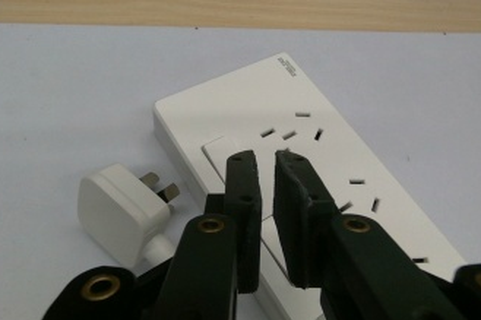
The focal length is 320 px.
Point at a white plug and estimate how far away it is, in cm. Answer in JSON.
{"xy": [123, 211], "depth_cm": 11.9}
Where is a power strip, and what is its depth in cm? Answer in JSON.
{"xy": [260, 110], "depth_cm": 16.3}
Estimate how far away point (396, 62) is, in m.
0.231
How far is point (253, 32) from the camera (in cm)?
22.2
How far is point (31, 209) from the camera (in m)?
0.149
